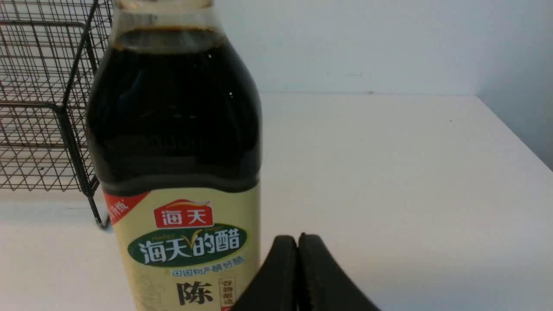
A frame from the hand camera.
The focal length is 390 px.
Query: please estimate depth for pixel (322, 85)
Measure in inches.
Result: 23.2 in from the camera.
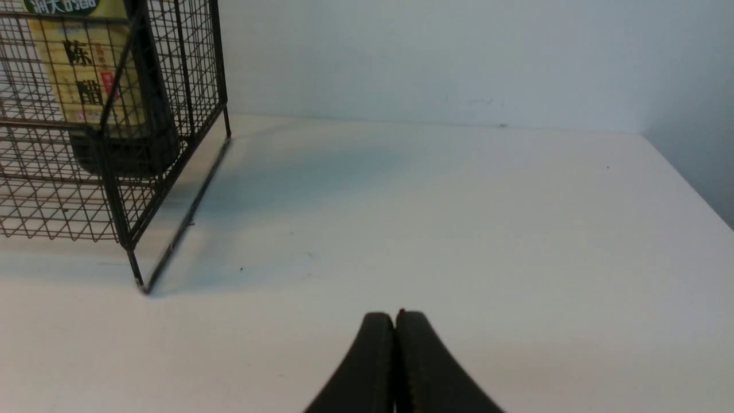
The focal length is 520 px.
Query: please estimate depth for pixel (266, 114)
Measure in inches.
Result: 23.3 in from the camera.
